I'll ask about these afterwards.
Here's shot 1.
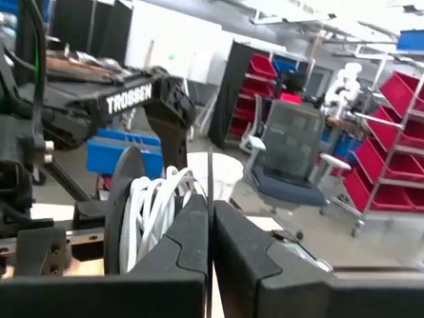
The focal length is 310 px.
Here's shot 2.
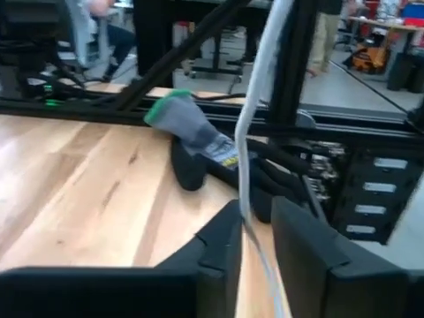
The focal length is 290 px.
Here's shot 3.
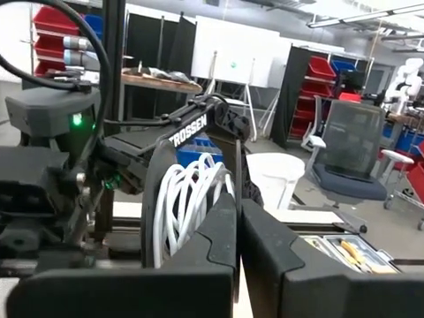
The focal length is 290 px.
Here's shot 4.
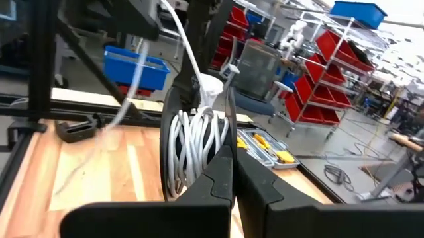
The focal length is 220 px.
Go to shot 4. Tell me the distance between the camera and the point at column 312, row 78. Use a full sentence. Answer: Along the camera's viewing axis, the point at column 312, row 78 is 305 cm out.
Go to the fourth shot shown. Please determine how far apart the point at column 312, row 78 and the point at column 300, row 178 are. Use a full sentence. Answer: The distance from the point at column 312, row 78 to the point at column 300, row 178 is 275 cm.
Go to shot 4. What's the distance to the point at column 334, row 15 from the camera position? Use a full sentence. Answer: The estimated depth of the point at column 334, row 15 from the camera is 291 cm.
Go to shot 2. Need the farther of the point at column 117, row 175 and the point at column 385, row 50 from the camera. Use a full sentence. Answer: Of the point at column 117, row 175 and the point at column 385, row 50, the more distant from the viewpoint is the point at column 385, row 50.
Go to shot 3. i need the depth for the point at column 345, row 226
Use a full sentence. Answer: Along the camera's viewing axis, the point at column 345, row 226 is 89 cm out.
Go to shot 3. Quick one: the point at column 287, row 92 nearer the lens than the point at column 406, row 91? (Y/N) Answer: N
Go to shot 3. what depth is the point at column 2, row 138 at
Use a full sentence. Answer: The depth of the point at column 2, row 138 is 315 cm.
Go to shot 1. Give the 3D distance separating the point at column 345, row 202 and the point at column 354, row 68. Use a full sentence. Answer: The real-world distance between the point at column 345, row 202 and the point at column 354, row 68 is approximately 140 cm.
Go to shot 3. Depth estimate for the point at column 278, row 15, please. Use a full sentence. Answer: The camera sees the point at column 278, row 15 at a depth of 518 cm.
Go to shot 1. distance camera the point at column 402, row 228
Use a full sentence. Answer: Seen from the camera, the point at column 402, row 228 lies at a depth of 362 cm.
